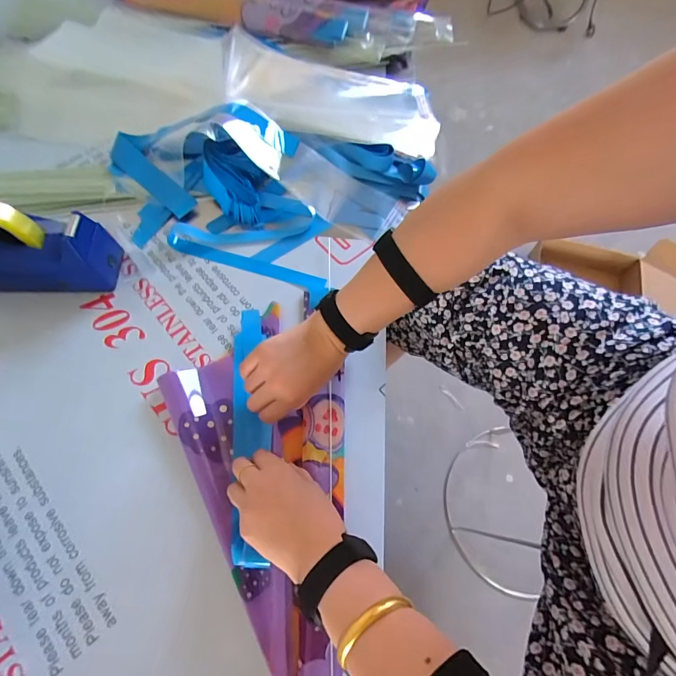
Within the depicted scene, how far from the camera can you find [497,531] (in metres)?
0.82

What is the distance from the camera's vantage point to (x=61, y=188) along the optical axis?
1.983 feet

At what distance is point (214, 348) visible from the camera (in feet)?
1.64

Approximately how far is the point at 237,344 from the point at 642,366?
1.503 feet

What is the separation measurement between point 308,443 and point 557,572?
0.30 meters

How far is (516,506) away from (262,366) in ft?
2.43

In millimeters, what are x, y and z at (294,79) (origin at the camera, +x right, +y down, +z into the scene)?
(-72, -435, 639)

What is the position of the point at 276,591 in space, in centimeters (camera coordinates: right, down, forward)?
(-6.5, 26.5, 39.8)

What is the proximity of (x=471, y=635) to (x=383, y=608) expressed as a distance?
72.1cm

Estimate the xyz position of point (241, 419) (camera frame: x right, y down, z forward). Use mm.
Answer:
(-118, 100, 467)

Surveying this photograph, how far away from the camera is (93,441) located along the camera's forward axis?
1.526 ft

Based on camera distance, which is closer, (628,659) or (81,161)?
(628,659)

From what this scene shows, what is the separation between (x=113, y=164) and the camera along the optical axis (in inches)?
23.53

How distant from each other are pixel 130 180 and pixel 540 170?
0.59m

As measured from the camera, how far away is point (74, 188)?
601mm

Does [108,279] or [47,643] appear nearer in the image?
[47,643]

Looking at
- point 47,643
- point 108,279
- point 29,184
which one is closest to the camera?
point 47,643

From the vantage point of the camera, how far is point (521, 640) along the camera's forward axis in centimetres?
78.7

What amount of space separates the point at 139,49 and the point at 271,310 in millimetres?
603

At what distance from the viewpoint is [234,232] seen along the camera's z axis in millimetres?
579

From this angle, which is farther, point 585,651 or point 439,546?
point 439,546

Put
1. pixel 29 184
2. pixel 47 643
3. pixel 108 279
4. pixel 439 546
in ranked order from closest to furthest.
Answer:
pixel 47 643
pixel 108 279
pixel 29 184
pixel 439 546

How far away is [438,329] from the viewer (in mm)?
501
